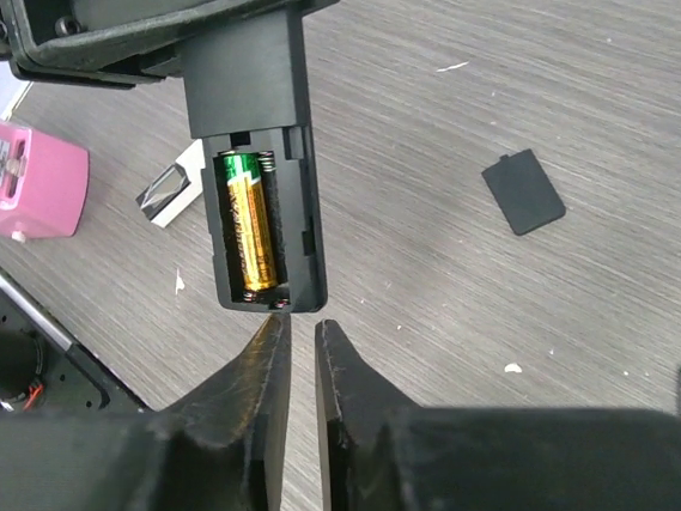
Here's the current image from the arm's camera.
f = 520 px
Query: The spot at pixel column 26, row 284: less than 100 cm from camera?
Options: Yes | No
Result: Yes
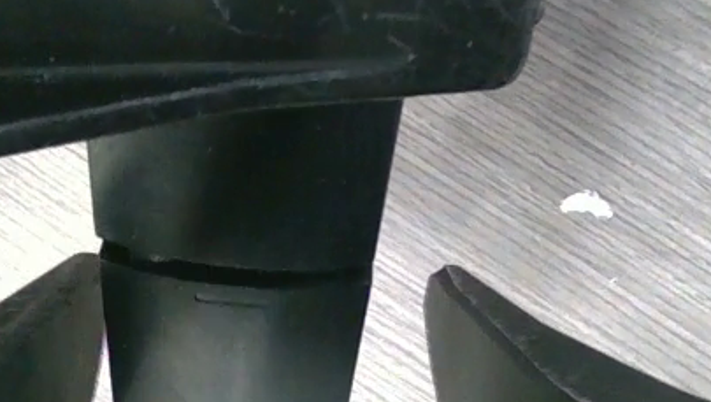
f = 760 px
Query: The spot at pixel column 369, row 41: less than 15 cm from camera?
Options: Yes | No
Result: Yes
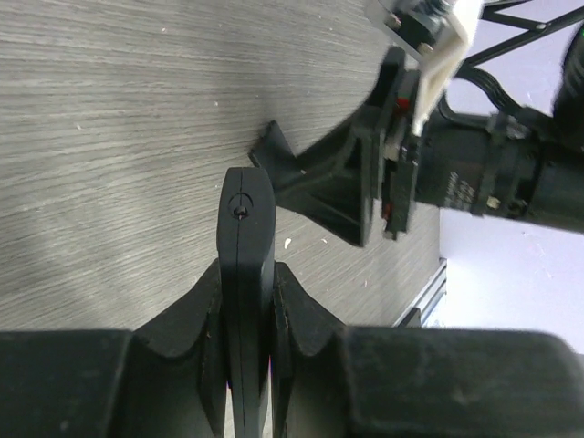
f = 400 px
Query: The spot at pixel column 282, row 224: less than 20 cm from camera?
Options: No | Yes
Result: No
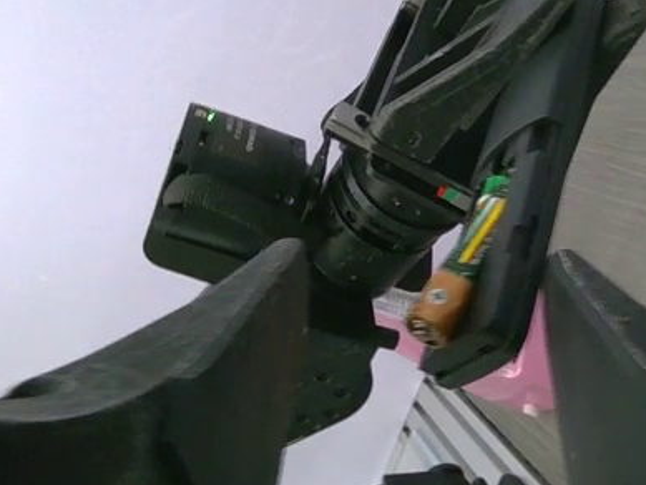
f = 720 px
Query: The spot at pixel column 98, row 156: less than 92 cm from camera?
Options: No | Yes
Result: Yes
